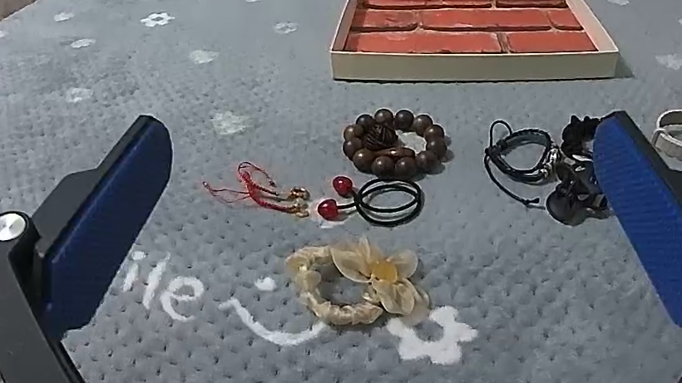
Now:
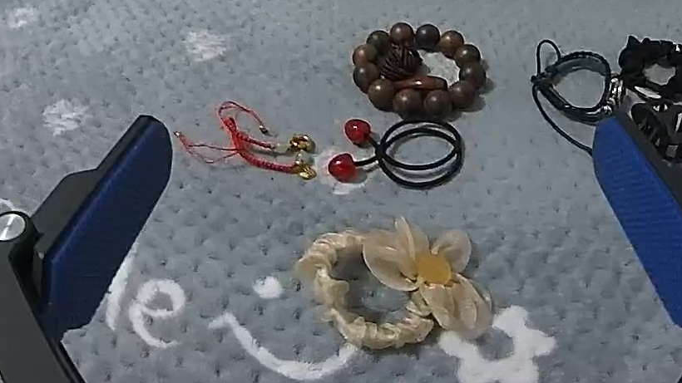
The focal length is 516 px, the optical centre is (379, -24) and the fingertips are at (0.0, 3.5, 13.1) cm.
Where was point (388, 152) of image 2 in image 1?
[364, 200]
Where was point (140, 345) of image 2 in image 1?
[167, 318]
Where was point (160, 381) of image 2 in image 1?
[178, 342]
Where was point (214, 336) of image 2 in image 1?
[222, 313]
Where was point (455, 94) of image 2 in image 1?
[420, 160]
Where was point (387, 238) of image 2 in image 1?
[349, 246]
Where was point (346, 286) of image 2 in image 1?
[319, 278]
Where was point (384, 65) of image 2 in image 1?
[367, 139]
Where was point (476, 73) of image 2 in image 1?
[439, 145]
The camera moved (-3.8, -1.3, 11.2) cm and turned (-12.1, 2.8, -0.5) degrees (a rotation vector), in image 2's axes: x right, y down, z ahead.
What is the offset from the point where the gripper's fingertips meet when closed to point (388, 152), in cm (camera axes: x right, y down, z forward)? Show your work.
Same point in image 1: (364, 200)
Lens distortion: too large to triangulate
Depth ≈ 30.8 cm
Right of the camera ≈ 0.6 cm
Down from the camera ≈ 11.0 cm
Offset = (right, down, depth) - fingertips = (0.6, 11.0, 30.8) - (0.0, 3.5, 13.1) = (0.6, 7.5, 17.7) cm
If I closed now, would that point be between the fingertips? no
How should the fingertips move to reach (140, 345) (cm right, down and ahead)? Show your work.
Same point in image 1: (167, 318)
Lens distortion: large, but it has little effect on this depth
Corrected for the turn = (167, 318) rotated by (12.1, -2.8, 0.5) degrees = (159, 182)
Disparity in y = 182 - 345 = -163 px
Pixels from centre = 182 - (-24) = 206 px
Depth = (focal length · move down - pixels from centre · move ahead) / disparity = (516 · (-1.3) - 206 · 11.2) / (-163) = (-670.8 - 2307.2) / (-163) = -2978 / (-163) = 18.3 cm
Right of the camera ≈ -11.6 cm
Down from the camera ≈ 18.1 cm
Offset = (right, down, depth) - fingertips = (-11.6, 18.1, 18.3) - (0.0, 3.5, 13.1) = (-11.6, 14.6, 5.2) cm
If I closed now, would that point be between the fingertips? no
